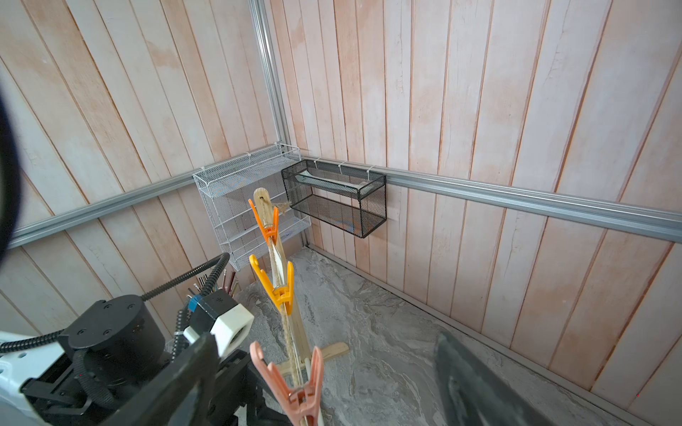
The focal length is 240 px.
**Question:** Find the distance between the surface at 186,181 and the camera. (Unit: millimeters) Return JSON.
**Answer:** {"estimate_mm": 701}

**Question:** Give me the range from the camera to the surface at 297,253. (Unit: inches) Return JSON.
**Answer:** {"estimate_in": 40.9}

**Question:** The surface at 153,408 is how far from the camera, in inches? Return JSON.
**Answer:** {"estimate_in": 2.4}

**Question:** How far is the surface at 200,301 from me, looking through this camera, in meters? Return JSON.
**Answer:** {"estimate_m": 0.223}

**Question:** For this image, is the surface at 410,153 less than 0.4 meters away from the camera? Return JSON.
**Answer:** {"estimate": false}

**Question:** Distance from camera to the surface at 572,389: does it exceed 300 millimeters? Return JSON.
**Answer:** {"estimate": true}

